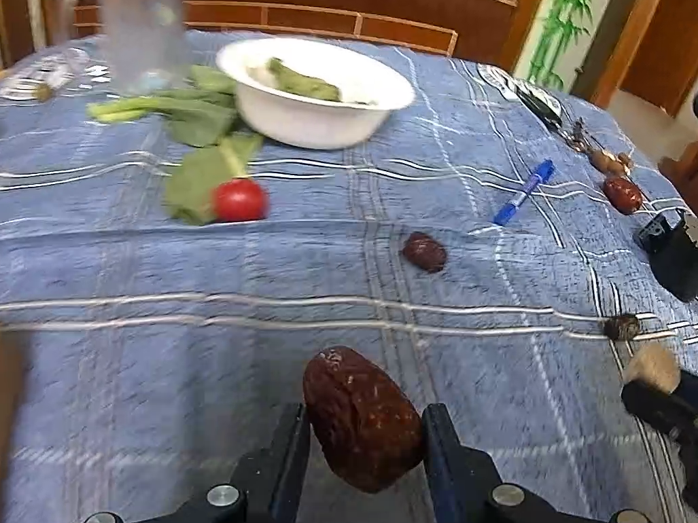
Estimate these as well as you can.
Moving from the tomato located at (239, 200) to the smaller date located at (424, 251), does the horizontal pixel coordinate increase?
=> yes
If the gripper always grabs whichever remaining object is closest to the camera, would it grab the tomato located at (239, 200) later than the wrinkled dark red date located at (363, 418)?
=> yes
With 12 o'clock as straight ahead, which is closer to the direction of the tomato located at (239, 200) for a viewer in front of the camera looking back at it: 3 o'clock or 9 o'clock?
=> 3 o'clock
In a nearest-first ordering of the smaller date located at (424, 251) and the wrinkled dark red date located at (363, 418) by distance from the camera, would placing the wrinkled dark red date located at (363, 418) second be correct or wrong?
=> wrong
